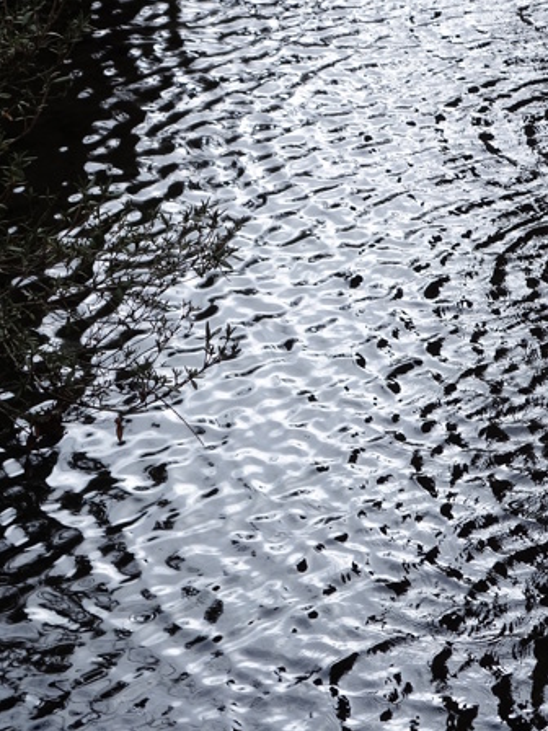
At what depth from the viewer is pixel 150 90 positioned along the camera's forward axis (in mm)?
9857

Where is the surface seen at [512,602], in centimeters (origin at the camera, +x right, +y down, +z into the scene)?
(85, 84, 588)

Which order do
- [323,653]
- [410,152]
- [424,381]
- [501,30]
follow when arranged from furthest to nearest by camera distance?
[501,30], [410,152], [424,381], [323,653]

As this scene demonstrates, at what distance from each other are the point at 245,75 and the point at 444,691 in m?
5.38

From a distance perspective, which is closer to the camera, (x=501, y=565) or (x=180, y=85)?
(x=501, y=565)

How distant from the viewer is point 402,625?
579 cm

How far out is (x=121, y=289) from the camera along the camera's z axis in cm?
672

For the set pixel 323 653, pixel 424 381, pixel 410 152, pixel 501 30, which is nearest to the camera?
pixel 323 653

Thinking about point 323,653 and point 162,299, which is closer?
point 323,653

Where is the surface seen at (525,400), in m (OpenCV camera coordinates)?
(1.07, 0.15, 7.04)

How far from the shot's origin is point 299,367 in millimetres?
7293

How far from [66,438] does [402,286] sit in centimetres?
189

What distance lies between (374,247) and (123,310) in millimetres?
1351

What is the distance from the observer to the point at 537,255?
8.13 meters

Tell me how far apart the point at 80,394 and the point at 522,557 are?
6.44ft

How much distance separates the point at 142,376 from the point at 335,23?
4628 mm

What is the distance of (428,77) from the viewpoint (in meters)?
10.0

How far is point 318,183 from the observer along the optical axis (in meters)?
8.82

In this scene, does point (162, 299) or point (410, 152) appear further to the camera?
point (410, 152)

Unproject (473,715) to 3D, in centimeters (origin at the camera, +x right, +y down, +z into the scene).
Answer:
(65, 114, 539)

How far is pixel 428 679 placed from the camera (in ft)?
18.2

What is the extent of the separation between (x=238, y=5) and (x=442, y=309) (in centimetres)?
401

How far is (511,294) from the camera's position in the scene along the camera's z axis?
780cm
